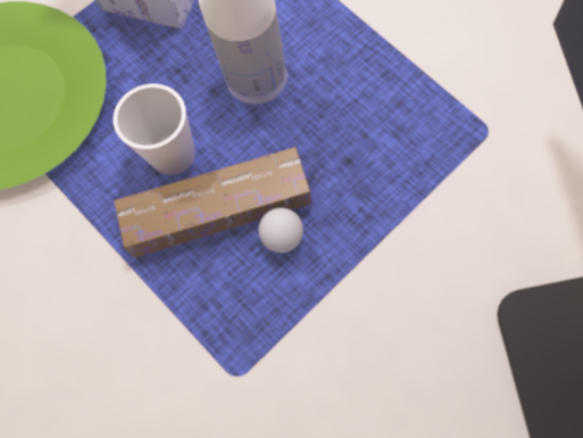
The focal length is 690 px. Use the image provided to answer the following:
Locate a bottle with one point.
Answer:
(242,23)

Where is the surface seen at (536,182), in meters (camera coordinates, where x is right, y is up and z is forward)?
(0.251, 0.037, 0.689)

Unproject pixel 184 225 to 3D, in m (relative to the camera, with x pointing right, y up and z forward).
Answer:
(-0.101, -0.006, 0.668)

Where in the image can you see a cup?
[153,125]

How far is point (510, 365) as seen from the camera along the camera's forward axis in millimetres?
629

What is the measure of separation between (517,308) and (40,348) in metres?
0.45

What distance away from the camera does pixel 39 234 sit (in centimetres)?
71.7

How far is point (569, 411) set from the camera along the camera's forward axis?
1.998ft

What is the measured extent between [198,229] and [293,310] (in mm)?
120

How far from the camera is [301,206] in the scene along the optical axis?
0.70 m

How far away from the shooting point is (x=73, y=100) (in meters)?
0.75

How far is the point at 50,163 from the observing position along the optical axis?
28.47 inches

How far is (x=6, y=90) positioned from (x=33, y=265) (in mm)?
202

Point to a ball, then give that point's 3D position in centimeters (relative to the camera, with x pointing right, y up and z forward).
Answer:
[281, 230], at (-0.9, -1.1, 65.2)

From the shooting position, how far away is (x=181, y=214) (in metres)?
0.67

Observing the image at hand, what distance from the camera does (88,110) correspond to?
741mm
